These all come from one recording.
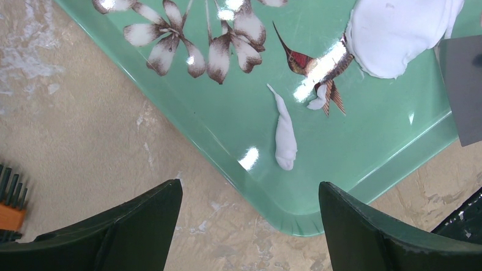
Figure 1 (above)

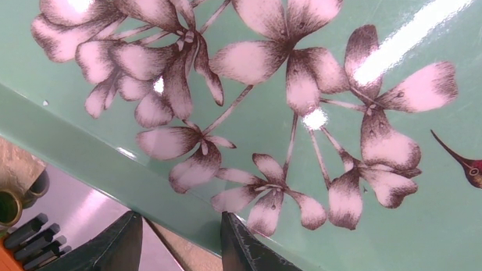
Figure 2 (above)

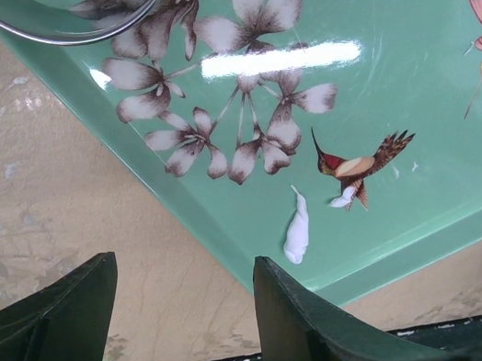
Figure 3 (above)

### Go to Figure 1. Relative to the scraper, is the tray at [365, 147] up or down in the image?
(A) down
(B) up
(A)

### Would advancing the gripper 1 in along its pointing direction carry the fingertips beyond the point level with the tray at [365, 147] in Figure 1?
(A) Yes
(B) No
(B)

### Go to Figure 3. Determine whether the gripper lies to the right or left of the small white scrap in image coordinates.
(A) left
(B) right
(A)

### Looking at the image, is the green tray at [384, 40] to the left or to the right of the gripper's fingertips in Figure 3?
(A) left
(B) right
(B)

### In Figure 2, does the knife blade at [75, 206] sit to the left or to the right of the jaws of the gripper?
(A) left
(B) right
(A)

